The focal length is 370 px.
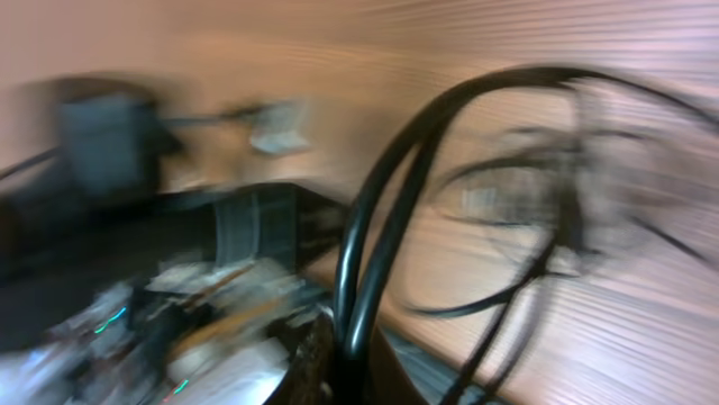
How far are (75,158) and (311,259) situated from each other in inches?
6.18

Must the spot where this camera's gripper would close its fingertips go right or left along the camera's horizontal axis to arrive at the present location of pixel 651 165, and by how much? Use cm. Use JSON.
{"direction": "right", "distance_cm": 24.2}

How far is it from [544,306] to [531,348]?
5.4 centimetres

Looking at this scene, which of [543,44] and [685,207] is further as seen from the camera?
[543,44]

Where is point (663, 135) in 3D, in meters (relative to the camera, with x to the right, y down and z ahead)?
(0.244, -0.052, 0.287)

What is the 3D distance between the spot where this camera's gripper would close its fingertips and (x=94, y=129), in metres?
0.171

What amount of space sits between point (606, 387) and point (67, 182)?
1.542 feet

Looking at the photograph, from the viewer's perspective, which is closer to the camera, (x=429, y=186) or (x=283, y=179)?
(x=429, y=186)

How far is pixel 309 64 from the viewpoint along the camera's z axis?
0.510m

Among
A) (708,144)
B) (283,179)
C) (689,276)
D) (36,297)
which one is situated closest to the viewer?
(36,297)

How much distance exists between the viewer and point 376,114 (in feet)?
1.499

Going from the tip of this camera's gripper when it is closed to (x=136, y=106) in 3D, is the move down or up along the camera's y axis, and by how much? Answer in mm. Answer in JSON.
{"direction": "up", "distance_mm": 83}

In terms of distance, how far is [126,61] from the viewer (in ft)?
2.375

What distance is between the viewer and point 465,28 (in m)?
0.366

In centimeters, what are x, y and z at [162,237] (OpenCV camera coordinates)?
(-11.8, 2.3, 22.0)

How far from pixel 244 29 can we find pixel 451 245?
18.37 inches

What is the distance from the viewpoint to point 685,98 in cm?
27.4

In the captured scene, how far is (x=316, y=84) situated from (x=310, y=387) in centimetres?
49.3

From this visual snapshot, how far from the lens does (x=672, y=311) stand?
30.8 centimetres

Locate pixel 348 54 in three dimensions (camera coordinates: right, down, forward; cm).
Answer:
(-0.9, -18.6, 46.4)

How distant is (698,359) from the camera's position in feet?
0.999

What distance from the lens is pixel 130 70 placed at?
0.733 meters

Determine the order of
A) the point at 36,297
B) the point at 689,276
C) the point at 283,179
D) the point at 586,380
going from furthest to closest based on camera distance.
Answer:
the point at 283,179 > the point at 586,380 > the point at 689,276 > the point at 36,297

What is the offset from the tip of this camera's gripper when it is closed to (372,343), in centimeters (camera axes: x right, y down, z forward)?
(0.4, -0.5, -1.8)

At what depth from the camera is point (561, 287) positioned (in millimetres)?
361

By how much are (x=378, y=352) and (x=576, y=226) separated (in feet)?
1.103

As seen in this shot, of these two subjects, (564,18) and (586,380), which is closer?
(564,18)
